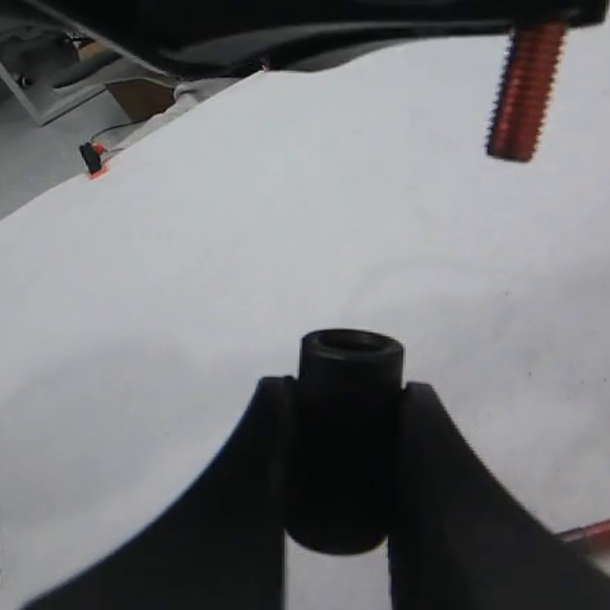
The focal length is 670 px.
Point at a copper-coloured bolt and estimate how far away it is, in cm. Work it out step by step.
Location: (535, 48)
Edges: (507, 158), (541, 25)
Apparent size = √((541 - 507)² + (158 - 25)²) = 137 px
Real size ≈ 2.3 cm
Depth = focal length · real size / apparent size = 670 · 2.3 / 137 = 11.2 cm
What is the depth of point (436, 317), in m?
0.373
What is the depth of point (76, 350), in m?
0.464
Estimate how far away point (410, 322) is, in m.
0.377
